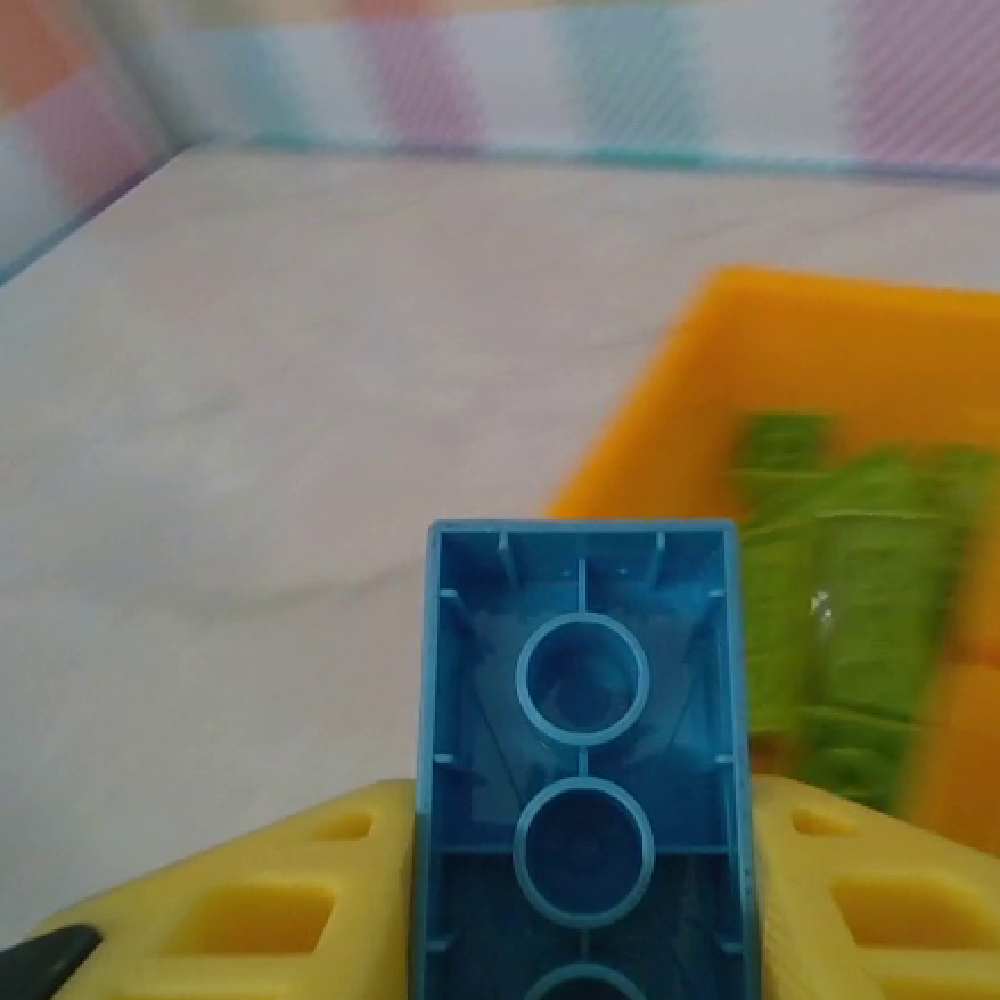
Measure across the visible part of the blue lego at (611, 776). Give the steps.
Actual size ≈ 3.1 cm
Edge pixels: (417, 776), (748, 776)
Size in the image = 748 - 417 = 331 px
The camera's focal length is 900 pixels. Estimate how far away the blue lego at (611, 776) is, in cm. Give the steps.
Depth = focal length × actual size / size in the image = 900 × 3.1 / 331 = 8.4 cm
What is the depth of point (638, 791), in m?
0.089
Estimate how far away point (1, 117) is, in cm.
68.8
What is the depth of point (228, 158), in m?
0.714
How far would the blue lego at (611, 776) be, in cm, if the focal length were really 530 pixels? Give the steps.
Depth = focal length × actual size / size in the image = 530 × 3.1 / 331 = 5.0 cm
